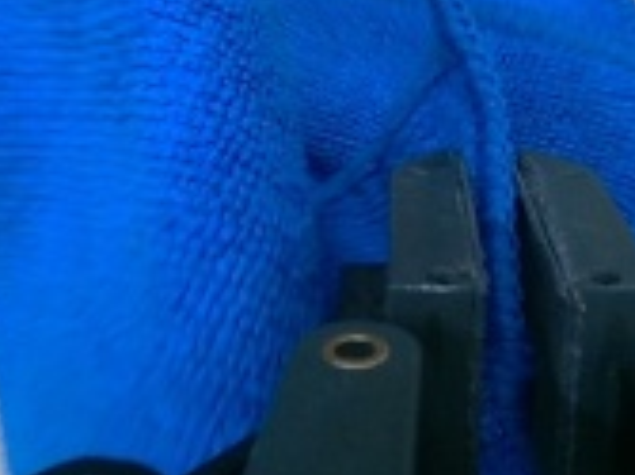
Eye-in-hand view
From the camera's viewpoint, the closer of the point at [595, 43] and the cloth near [146, 150] is the cloth near [146, 150].
From the camera's viewpoint, the closer of the point at [283, 412] and the point at [473, 233] is the point at [283, 412].
From the camera's viewpoint, the closer of the point at [108, 17] and the point at [629, 309] is the point at [629, 309].
The depth at the point at [461, 400] is 0.08 m.
The range from the camera to the point at [507, 340] is 0.09 m.
Between the cloth near [146, 150] and the point at [507, 340], the distance is 0.05 m.
